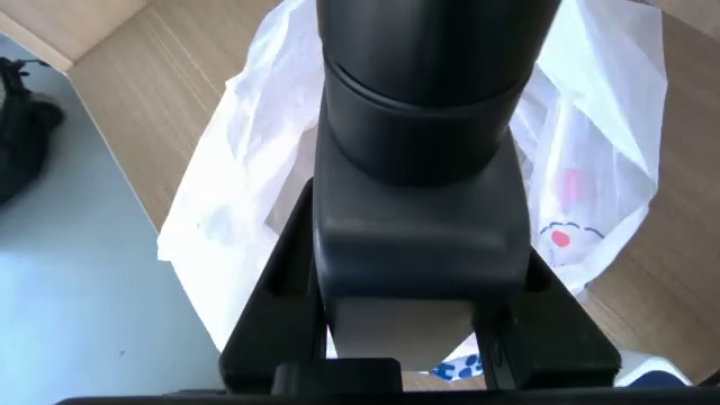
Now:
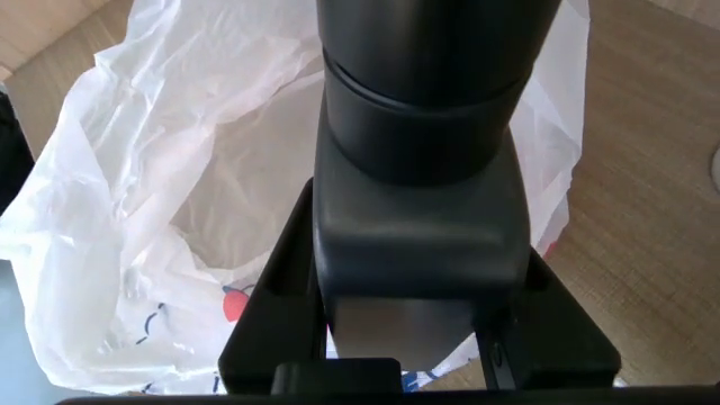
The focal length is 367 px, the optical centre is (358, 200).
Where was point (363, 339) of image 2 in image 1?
on the gripper
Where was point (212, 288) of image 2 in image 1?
hidden
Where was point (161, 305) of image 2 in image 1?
hidden
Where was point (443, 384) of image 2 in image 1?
hidden
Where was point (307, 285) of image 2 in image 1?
on the gripper
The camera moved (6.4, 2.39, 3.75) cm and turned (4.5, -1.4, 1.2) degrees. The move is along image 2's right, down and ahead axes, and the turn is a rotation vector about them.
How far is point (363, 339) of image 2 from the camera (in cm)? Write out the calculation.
In image 1: it moves with the camera, so can't triangulate
Depth ≈ 9.3 cm
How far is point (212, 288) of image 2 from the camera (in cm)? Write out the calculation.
In image 1: hidden, so can't triangulate
Depth ≈ 22.0 cm
